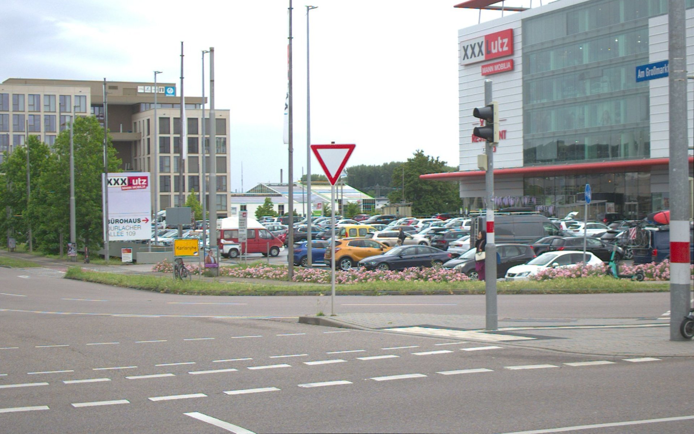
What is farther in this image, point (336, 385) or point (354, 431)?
point (336, 385)

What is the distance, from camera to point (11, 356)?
16765mm

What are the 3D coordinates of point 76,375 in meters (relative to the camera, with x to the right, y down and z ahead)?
(-3.03, 1.83, 14.01)

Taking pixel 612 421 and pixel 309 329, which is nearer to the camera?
pixel 612 421

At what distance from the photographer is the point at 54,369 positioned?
1495cm

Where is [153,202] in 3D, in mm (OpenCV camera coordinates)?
(-12136, -647, 78457)

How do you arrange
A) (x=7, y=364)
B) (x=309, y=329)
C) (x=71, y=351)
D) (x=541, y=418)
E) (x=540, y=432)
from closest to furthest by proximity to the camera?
1. (x=540, y=432)
2. (x=541, y=418)
3. (x=7, y=364)
4. (x=71, y=351)
5. (x=309, y=329)

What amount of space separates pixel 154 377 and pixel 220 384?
3.91 feet

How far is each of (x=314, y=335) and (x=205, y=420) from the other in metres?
8.90

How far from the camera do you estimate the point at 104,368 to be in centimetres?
1481

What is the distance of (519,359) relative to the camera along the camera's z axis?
13665mm

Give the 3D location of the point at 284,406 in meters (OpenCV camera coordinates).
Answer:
(-0.52, 1.67, 10.77)

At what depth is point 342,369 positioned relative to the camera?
13551 mm

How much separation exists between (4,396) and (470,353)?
5.32 m

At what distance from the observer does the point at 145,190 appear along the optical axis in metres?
78.3

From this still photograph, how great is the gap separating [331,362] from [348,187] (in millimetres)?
7774

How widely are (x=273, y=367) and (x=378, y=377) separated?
6.26 ft

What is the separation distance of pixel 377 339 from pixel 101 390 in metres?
5.89

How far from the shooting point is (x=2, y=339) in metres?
20.2

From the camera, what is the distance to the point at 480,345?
15.8 meters

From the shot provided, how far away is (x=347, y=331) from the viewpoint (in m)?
19.6

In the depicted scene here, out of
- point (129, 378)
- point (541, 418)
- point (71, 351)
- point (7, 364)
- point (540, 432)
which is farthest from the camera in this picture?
point (71, 351)
